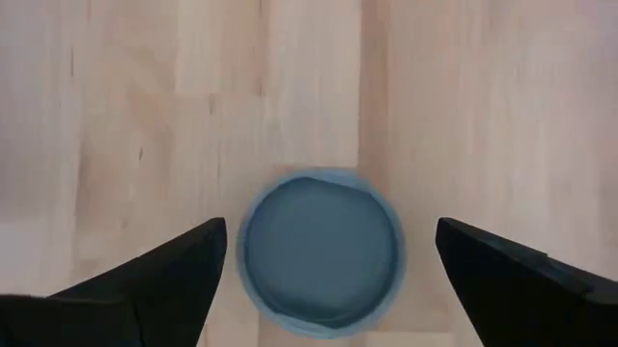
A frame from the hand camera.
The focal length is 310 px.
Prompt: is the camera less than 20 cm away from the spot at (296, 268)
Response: yes

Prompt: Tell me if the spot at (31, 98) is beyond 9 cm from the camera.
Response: yes

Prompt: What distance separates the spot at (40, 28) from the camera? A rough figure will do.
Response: approximately 16 cm

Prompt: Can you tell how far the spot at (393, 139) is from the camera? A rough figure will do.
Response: approximately 15 cm

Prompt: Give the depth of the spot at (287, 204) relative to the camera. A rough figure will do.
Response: approximately 15 cm

